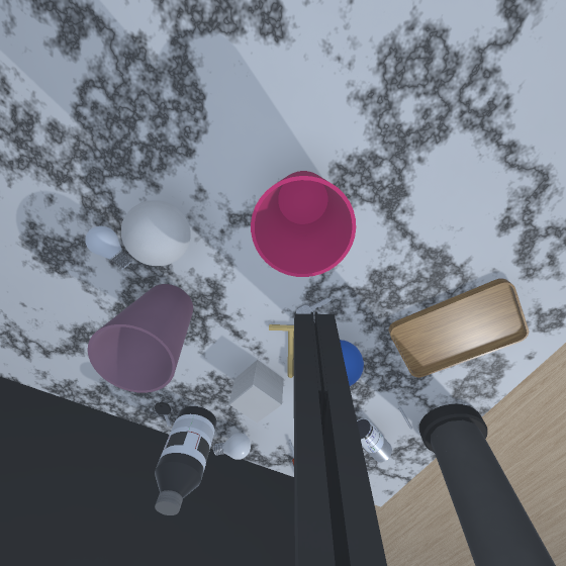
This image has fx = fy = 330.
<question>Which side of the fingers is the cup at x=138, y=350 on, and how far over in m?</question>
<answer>0.184 to the left</answer>
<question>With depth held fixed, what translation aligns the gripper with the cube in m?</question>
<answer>0.049 to the left; 0.233 down</answer>
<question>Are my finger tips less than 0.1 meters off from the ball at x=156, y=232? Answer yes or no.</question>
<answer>no</answer>
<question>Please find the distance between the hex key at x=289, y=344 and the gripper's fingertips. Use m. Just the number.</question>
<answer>0.303</answer>
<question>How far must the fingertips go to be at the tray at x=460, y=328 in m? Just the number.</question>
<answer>0.349</answer>
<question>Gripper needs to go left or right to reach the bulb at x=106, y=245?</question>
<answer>left</answer>
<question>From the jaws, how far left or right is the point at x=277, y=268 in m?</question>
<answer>0.020 to the left</answer>
